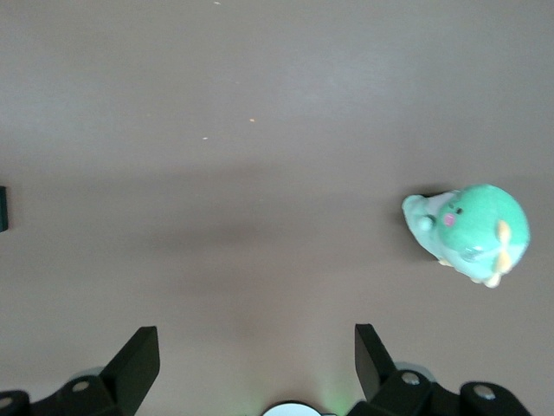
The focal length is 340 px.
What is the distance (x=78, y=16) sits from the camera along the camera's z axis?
50.9 cm

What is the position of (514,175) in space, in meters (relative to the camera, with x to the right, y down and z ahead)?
(0.390, -0.056, 0.550)

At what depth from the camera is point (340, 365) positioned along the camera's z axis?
2.159ft

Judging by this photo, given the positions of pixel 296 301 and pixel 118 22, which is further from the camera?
pixel 296 301

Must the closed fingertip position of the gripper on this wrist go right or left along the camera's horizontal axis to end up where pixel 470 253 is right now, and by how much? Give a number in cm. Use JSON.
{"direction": "right", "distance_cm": 25.1}

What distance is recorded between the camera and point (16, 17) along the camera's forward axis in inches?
20.17

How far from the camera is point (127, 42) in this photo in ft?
1.70

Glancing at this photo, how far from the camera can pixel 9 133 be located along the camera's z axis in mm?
557

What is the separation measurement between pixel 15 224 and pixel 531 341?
0.98 meters

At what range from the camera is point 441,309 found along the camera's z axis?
0.62m

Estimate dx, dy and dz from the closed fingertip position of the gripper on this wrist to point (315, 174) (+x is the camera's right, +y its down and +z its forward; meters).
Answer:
(0.071, -0.118, 0.397)

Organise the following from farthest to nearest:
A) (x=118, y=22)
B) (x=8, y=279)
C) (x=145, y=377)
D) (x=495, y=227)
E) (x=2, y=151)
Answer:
1. (x=8, y=279)
2. (x=2, y=151)
3. (x=118, y=22)
4. (x=495, y=227)
5. (x=145, y=377)

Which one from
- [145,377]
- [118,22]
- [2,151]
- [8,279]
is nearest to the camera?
[145,377]

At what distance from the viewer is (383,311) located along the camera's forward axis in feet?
2.05

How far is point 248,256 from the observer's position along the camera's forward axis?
60.3 cm

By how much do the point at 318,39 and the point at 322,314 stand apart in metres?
0.47

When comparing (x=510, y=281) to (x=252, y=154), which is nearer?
(x=252, y=154)

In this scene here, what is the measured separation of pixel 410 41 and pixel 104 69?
18.85 inches

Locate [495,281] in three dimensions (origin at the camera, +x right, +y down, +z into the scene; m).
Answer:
(0.278, 0.092, 0.426)

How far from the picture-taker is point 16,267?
2.045ft

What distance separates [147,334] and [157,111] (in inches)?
18.70

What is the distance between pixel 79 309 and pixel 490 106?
2.667 feet

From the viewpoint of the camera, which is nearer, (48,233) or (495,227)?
(495,227)

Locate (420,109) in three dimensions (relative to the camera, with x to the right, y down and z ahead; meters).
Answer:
(0.224, -0.158, 0.528)

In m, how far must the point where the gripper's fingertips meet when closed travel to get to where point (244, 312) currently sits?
0.49

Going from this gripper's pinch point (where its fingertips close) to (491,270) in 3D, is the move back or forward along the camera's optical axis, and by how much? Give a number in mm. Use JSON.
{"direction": "forward", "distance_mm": 254}

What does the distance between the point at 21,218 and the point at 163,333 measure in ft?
1.09
